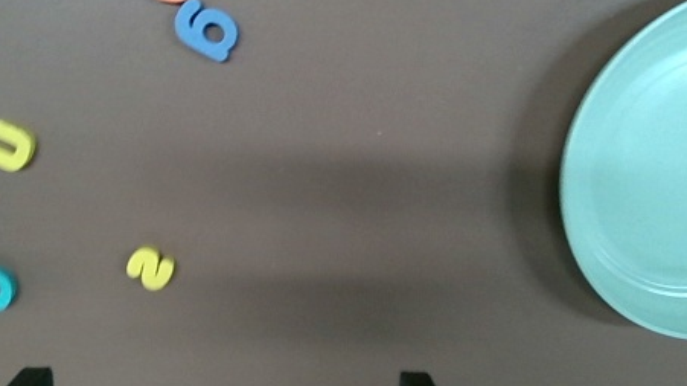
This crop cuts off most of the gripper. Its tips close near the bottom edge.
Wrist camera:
Give the end-effector-frame move to the blue plate located at x=657, y=164, all three parts.
Answer:
233 mm to the right / 43 mm up / 174 mm forward
